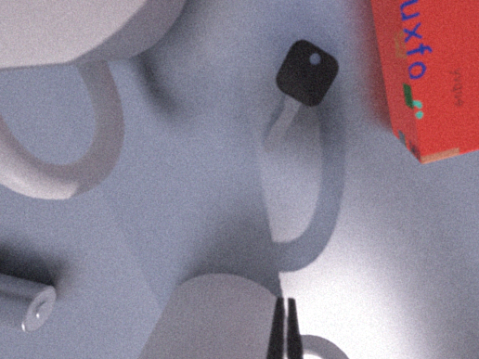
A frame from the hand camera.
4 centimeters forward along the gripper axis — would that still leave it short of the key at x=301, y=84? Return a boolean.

true

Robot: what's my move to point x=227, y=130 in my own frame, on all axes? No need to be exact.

It needs 3 centimeters left, 4 centimeters up and 6 centimeters forward.

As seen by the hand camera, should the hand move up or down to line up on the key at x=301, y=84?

Up in the wrist-cam view.

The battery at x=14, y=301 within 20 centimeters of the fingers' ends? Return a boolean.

true

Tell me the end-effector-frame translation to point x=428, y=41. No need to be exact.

Move 4 centimeters right, 7 centimeters up and 2 centimeters forward.

